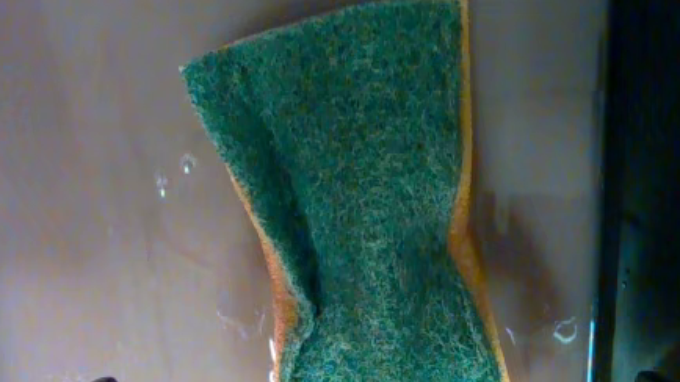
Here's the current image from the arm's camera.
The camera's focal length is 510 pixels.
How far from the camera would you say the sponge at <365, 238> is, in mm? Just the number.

96

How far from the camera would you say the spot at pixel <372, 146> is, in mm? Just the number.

95

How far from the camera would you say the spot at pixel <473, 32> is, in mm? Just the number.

111

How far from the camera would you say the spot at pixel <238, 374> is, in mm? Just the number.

131

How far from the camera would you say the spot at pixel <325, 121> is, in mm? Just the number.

96

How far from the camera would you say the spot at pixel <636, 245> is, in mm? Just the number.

103

